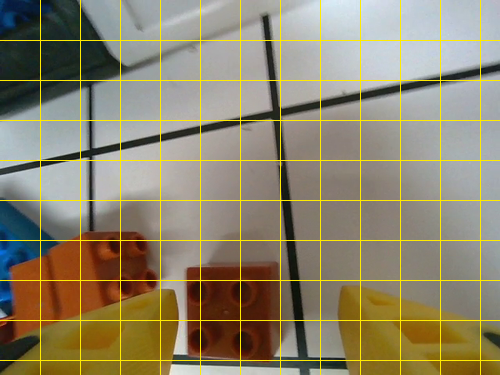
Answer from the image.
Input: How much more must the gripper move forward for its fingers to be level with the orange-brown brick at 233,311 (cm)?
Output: 0.7 cm
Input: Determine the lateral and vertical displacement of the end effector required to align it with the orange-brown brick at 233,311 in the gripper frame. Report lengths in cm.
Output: Left 0.8 cm, down 1.1 cm
